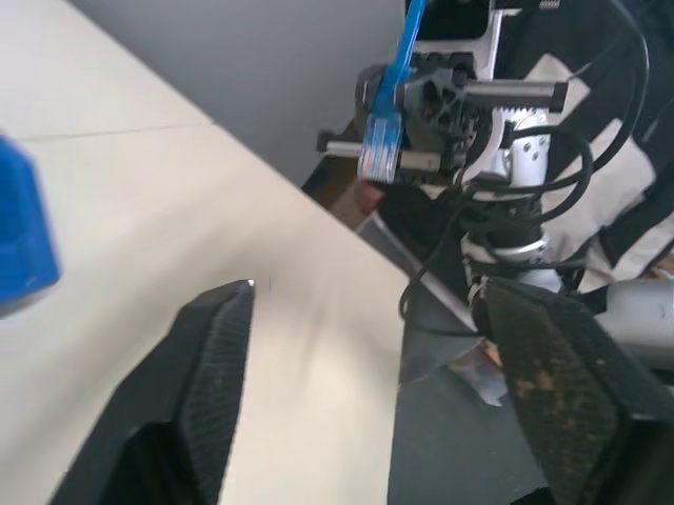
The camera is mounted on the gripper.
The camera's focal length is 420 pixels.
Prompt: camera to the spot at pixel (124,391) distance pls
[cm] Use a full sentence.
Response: The distance from the camera to the spot at pixel (124,391) comes out to 6.2 cm.

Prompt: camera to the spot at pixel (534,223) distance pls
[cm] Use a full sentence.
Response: The distance from the camera to the spot at pixel (534,223) comes out to 30.3 cm.

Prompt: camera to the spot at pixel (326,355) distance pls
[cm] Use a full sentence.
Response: The distance from the camera to the spot at pixel (326,355) comes out to 37.9 cm.

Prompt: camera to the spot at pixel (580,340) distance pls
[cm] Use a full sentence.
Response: The distance from the camera to the spot at pixel (580,340) comes out to 7.0 cm.

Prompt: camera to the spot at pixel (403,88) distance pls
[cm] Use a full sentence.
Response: The distance from the camera to the spot at pixel (403,88) comes out to 14.4 cm.

